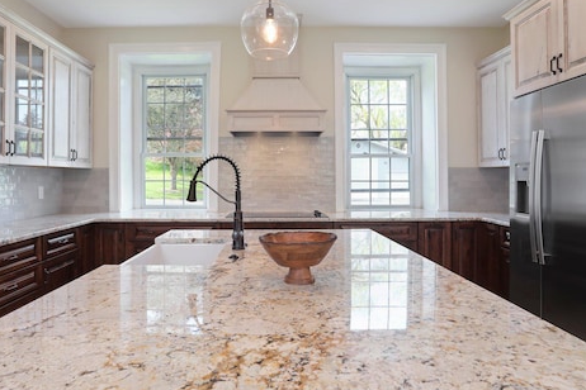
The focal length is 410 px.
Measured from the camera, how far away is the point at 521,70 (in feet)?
9.29

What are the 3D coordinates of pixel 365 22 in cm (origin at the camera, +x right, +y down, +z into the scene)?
(72, -171, 402)

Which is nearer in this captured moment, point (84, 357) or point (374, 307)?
point (84, 357)

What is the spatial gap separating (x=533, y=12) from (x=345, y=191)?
7.66 feet

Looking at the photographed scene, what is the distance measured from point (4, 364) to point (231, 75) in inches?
146

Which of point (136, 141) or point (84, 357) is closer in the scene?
point (84, 357)

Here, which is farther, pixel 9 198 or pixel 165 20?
pixel 165 20

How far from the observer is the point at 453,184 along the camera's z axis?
4287 millimetres

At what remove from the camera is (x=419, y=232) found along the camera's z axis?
12.1ft

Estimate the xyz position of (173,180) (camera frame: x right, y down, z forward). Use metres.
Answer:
(-1.34, -0.17, 4.55)

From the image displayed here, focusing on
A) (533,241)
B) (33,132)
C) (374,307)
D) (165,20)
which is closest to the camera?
(374,307)

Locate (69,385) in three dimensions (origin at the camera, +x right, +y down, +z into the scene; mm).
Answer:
(-336, 285, 620)

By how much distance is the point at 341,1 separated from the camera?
3.52 meters

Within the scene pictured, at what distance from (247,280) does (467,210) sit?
11.6 feet

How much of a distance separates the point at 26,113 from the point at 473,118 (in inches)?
160

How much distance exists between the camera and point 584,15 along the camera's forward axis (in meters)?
2.26

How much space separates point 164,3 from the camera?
3487 millimetres

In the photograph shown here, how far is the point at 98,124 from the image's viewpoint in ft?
13.5

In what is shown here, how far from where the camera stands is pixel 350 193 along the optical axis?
15.3 ft

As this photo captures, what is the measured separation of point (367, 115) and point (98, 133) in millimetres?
2885

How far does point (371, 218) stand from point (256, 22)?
2117 millimetres

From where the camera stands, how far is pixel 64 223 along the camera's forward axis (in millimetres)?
3200

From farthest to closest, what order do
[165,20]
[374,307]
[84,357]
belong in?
[165,20]
[374,307]
[84,357]
